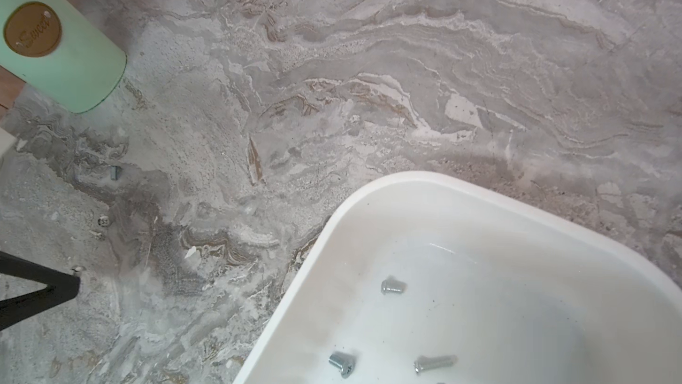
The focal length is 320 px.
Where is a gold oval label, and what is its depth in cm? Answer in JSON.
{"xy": [34, 23], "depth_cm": 35.0}
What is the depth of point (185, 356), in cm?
25.1
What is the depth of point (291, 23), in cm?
35.8
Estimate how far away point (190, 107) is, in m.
0.361
